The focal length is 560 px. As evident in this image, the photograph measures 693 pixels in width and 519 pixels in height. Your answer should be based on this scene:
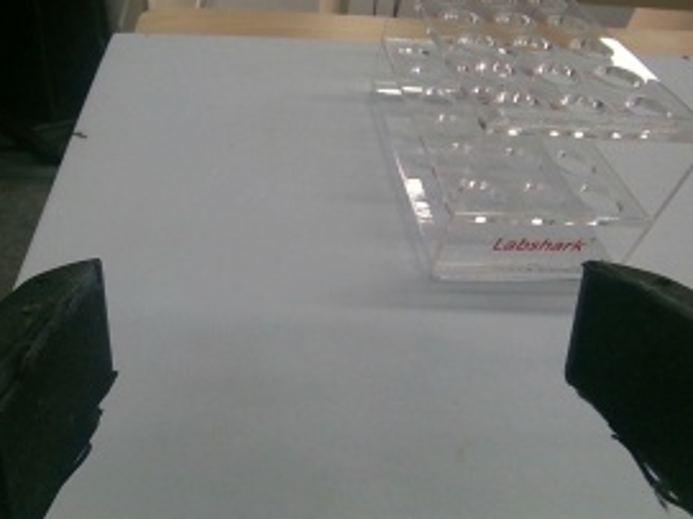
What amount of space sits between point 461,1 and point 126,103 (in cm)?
17.8

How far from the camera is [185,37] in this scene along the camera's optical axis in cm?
36.4

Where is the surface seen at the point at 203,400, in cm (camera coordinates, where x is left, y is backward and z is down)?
(4.6, -17.4, 4.5)

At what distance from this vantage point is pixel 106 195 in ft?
0.784

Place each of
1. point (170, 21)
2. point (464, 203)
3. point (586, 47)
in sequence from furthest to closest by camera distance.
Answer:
point (170, 21)
point (586, 47)
point (464, 203)

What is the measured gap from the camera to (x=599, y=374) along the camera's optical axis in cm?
9.2

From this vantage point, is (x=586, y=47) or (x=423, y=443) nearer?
(x=423, y=443)

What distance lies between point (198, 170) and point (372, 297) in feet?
0.358

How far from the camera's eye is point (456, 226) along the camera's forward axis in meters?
0.216

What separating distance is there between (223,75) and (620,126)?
224mm

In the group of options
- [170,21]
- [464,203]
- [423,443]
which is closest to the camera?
[423,443]

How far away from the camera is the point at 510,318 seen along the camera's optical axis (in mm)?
222

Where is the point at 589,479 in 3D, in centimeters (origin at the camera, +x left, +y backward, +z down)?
(-7.4, -17.8, 6.8)

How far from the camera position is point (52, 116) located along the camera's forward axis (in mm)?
1248

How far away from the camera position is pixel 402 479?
16.7 cm

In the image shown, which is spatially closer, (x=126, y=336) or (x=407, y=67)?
(x=126, y=336)

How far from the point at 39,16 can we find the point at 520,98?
1215mm

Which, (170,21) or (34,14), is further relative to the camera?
(34,14)

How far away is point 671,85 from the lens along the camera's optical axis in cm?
39.7

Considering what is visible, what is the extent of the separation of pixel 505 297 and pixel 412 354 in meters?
0.052

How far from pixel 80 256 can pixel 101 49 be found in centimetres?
128.3

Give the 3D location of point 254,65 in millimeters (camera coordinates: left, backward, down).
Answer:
(58, -347, -122)

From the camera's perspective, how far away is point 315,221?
9.71 inches
